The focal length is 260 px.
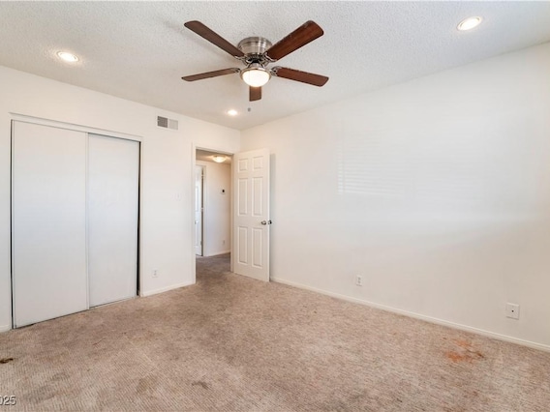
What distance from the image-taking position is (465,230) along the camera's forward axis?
2.56m

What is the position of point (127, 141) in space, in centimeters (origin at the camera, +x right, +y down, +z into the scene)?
(-193, -84, 338)

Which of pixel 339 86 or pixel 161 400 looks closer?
pixel 161 400

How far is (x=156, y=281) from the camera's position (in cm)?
357

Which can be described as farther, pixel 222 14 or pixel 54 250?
pixel 54 250

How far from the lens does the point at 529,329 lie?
2.29 m

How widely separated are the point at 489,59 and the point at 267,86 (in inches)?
83.0

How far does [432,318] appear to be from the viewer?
2.74m

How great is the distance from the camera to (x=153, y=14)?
1820mm

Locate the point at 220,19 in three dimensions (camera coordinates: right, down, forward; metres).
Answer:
(-0.39, -1.34, 1.87)

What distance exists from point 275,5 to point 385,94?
1820mm

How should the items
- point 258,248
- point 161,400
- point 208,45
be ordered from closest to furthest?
point 161,400, point 208,45, point 258,248

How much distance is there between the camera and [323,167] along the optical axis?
11.9 ft

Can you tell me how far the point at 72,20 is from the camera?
187 cm

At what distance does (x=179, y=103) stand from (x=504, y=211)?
3724mm

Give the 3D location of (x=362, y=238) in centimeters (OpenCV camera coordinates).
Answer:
(108, 40, 325)

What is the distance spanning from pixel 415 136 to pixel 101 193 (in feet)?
12.1

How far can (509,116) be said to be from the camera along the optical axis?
235 centimetres

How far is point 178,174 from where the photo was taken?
3801 mm

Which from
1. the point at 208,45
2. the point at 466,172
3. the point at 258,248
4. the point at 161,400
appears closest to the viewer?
the point at 161,400

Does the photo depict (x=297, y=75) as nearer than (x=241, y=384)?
No

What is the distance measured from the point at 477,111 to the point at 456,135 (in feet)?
0.84

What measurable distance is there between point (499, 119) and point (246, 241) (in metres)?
3.52
